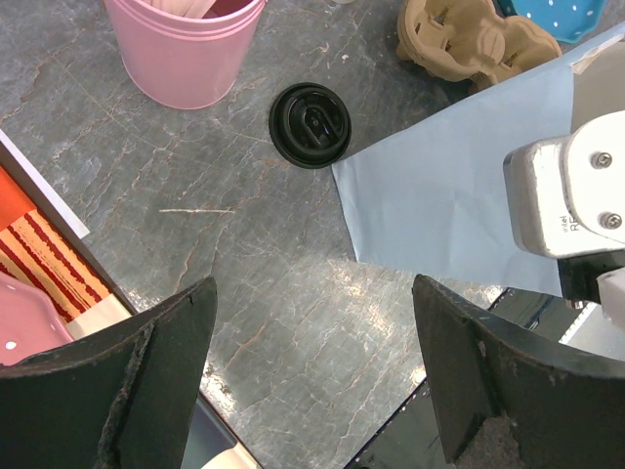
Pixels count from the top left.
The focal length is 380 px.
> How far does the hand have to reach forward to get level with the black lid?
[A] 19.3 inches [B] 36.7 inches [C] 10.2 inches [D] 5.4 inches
C
